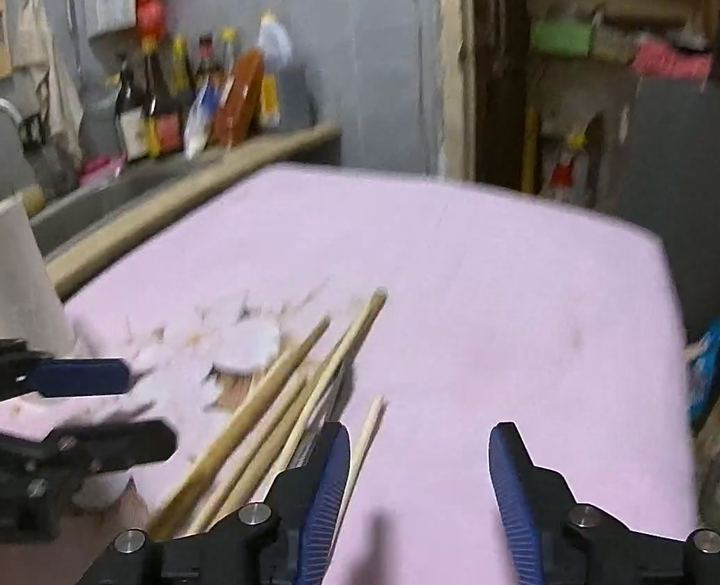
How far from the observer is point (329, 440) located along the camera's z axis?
4.24 inches

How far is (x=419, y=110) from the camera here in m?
0.741

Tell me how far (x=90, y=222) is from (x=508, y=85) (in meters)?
1.254

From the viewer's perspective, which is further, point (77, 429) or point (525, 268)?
point (525, 268)

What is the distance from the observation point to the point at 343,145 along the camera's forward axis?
0.846 meters

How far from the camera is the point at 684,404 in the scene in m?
0.176

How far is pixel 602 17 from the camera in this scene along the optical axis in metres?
1.320

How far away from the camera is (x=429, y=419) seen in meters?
0.193

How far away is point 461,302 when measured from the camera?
26.8 cm

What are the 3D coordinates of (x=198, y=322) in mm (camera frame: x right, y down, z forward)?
(-112, 19, 284)

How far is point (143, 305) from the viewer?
0.320m

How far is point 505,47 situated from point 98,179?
1.224 metres

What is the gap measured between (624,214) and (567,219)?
823 millimetres

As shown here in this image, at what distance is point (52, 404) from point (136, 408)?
3.32 inches

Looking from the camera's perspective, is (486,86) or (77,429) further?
(486,86)

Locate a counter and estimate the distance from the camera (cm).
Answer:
(251,151), 72.0 cm

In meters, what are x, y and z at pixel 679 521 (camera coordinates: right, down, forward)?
(0.127, 0.092, 0.119)

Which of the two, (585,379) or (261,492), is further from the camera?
(585,379)
